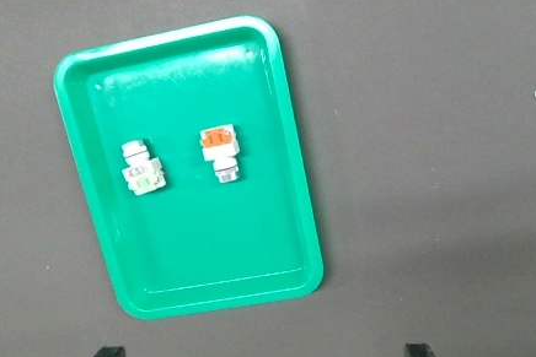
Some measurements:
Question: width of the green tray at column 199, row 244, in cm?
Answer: 26.8

